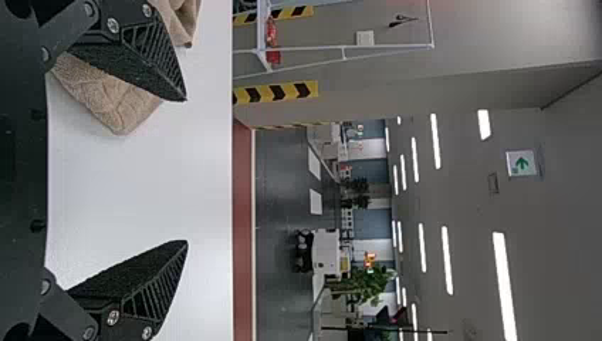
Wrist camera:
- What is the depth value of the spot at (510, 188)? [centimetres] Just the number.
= 332.9
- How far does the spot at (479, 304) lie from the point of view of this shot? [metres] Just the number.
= 4.415
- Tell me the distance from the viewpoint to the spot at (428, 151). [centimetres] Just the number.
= 722.8
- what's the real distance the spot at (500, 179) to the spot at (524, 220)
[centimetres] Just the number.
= 61.5
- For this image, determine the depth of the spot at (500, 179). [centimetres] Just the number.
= 354.6
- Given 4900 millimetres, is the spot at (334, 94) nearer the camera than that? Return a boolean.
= true
